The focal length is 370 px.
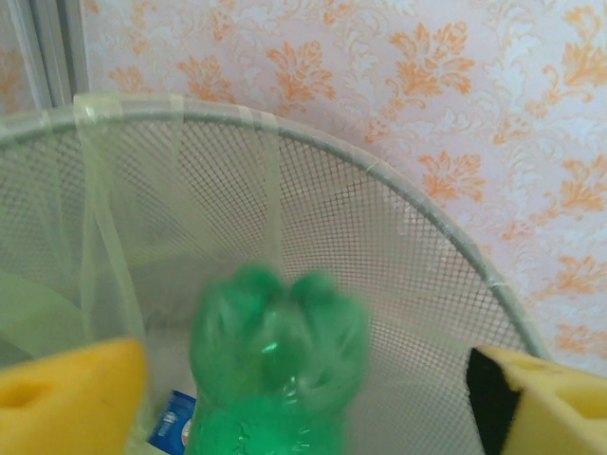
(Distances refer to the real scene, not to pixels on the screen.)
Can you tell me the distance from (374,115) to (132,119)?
0.636ft

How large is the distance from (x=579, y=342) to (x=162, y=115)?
42.2cm

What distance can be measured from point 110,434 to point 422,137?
266mm

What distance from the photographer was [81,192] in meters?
0.15

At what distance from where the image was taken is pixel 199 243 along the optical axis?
0.22 m

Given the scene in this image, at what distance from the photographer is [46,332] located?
21.3 cm

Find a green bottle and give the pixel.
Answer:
(274,370)

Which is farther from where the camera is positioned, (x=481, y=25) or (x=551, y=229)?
(x=551, y=229)

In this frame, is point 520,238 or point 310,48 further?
point 520,238

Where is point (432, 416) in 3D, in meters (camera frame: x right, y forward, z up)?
(0.071, 0.195, -0.099)

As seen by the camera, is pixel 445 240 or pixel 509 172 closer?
pixel 445 240

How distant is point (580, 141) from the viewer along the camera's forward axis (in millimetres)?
235

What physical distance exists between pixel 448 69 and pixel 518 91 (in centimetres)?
4.5

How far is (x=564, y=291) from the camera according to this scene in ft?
1.06

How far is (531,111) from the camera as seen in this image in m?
0.23

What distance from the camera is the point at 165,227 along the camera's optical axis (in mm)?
197

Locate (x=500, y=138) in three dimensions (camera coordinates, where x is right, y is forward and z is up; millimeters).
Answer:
(139, 255, 62)

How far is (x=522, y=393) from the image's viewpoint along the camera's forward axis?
0.07 meters
